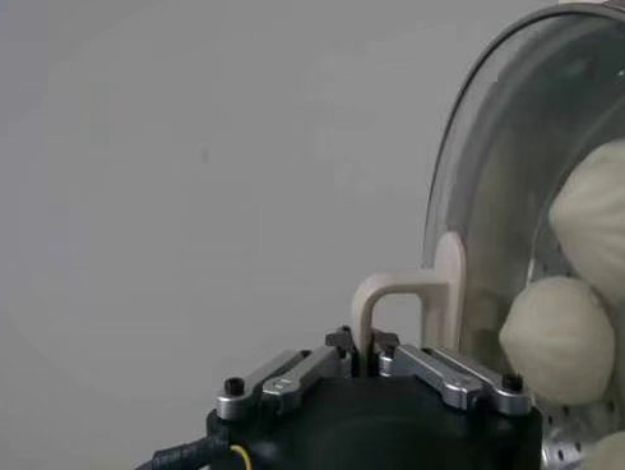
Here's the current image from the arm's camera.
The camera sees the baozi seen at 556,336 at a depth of 24 centimetres.
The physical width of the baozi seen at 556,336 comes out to 6 centimetres.
